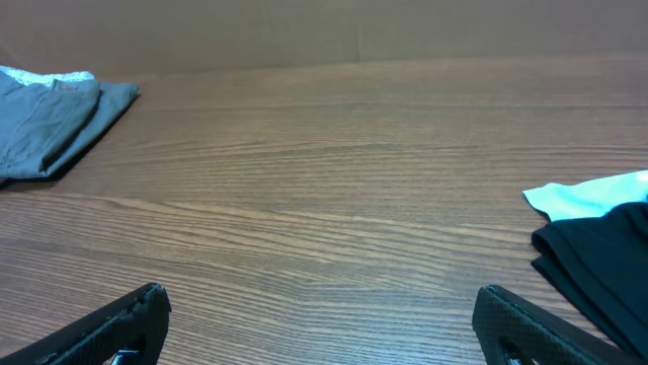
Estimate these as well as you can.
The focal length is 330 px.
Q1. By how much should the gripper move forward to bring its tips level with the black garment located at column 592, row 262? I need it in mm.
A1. About 118 mm, forward only.

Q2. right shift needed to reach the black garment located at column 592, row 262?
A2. Yes.

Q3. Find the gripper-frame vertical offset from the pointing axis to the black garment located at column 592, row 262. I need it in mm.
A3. Move 79 mm down.

